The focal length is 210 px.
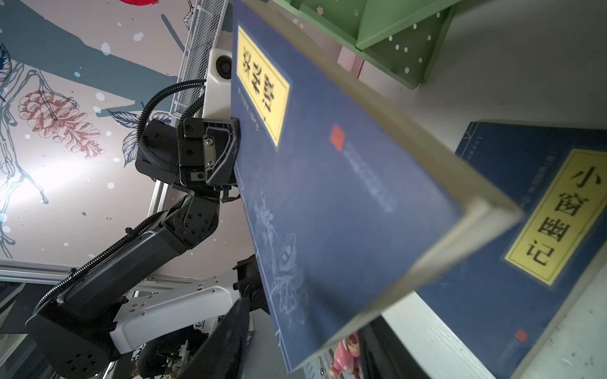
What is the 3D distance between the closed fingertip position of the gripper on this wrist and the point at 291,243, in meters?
0.026

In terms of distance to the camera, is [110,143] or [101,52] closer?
[101,52]

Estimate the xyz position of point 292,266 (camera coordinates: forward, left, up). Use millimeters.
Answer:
(101, 4, -36)

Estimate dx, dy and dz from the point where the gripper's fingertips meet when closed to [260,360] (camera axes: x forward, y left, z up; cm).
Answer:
(49.5, 11.5, -40.1)

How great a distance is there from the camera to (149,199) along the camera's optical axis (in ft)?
1.998

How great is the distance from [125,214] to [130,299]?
1.082ft

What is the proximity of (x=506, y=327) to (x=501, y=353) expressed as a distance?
0.019 m

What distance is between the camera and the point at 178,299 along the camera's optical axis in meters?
0.352

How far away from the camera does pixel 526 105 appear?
20.0 centimetres

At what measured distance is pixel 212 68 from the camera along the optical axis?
0.763ft

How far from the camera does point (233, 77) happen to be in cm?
17.7

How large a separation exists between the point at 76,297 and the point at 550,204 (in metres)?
0.527

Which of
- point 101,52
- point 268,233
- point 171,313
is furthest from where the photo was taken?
point 101,52

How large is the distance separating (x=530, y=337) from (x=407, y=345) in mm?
120

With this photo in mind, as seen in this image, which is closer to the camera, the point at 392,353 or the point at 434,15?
the point at 392,353

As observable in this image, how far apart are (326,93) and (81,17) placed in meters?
0.713

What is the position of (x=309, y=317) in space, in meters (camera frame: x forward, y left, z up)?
(0.090, -0.003, -0.052)

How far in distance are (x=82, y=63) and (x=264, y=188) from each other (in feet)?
2.165

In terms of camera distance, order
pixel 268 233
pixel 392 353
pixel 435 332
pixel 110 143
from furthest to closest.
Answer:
pixel 110 143, pixel 435 332, pixel 268 233, pixel 392 353

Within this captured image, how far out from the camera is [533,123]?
193 mm

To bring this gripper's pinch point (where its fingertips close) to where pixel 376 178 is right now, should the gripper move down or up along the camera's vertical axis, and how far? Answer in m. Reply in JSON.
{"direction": "up", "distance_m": 0.052}

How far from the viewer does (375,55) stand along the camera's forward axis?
281 millimetres

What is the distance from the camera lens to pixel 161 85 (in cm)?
54.6

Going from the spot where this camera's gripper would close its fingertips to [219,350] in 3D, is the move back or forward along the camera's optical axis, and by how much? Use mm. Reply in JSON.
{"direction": "back", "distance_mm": 29}

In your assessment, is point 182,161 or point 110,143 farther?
point 110,143

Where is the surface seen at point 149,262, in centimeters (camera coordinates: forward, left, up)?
(31.0, 22.2, -10.4)

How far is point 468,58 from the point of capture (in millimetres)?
264
